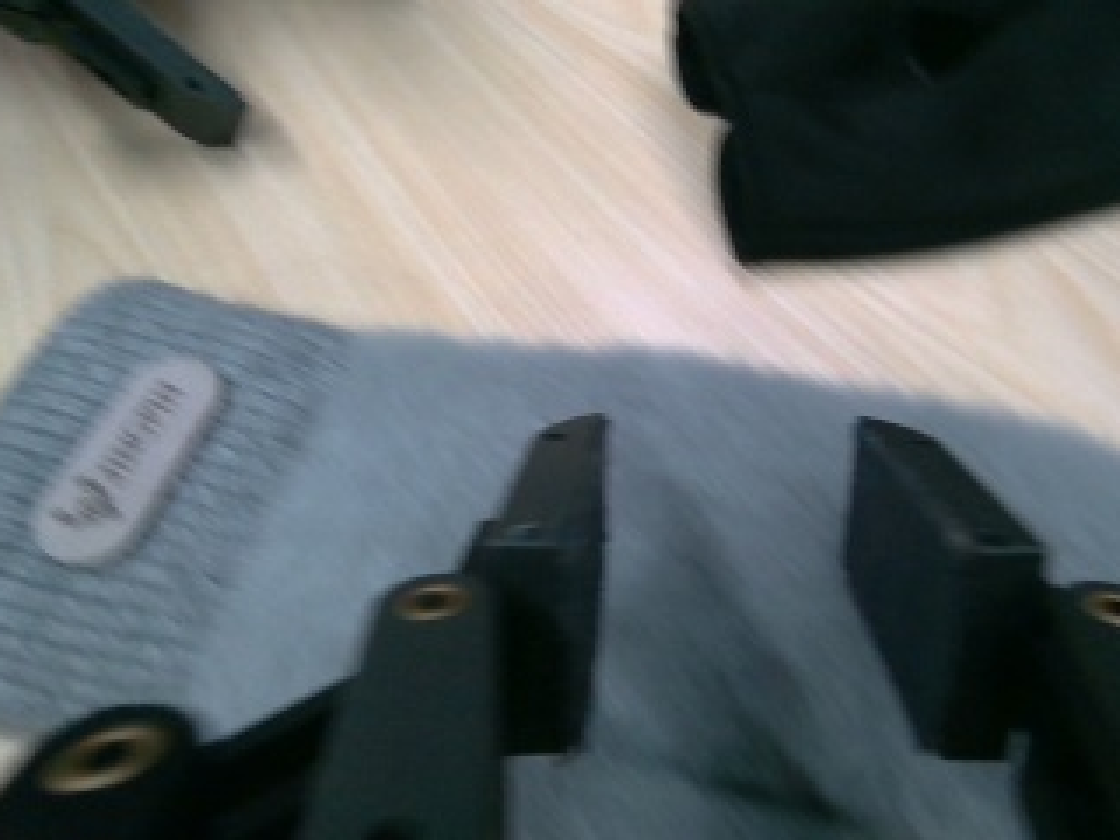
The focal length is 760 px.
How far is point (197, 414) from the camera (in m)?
0.161
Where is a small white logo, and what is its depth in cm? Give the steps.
Position in the image: (99, 502)
Edges: (59, 562), (199, 361)
Apparent size = sqrt((199 - 59)^2 + (562 - 361)^2) = 245 px
Physical size: about 4.8 cm
Distance = focal length * physical size / apparent size = 760 * 4.8 / 245 = 14.9 cm
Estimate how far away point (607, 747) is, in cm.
11.7
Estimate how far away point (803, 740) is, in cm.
13.0
